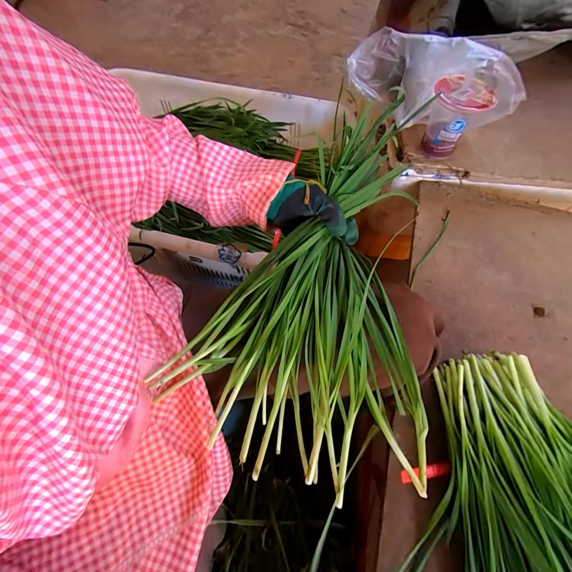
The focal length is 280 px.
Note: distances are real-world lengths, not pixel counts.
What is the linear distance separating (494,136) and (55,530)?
0.806m

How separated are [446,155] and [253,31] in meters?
1.552

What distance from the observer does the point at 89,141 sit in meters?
0.231

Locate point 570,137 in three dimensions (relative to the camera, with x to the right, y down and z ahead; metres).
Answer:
(0.550, -0.287, 0.546)

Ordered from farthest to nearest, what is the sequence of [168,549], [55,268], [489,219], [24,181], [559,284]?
[489,219]
[559,284]
[168,549]
[55,268]
[24,181]

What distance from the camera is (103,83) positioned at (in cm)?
25.1

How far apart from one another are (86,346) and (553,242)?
71.8 cm

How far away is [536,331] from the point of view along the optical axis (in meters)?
0.432

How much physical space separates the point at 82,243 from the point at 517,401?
46.6 centimetres

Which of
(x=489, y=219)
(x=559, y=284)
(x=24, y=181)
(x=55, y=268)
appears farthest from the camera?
(x=489, y=219)

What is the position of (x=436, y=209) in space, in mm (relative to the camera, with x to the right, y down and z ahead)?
(287, -145, 539)

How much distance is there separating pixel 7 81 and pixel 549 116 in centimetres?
84.8

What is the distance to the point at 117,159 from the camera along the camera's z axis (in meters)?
0.257

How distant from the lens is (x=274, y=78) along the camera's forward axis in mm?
1390

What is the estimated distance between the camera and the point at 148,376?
0.325 metres

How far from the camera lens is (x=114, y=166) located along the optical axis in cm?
25.6

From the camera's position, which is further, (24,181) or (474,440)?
(474,440)

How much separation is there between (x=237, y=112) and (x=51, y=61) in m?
0.563

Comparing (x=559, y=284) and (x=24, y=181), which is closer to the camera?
(x=24, y=181)

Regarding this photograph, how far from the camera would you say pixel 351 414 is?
11.57 inches

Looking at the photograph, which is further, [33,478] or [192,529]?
[192,529]

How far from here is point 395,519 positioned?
13.13 inches

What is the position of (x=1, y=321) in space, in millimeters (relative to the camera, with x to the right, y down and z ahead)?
(-159, 20, 158)
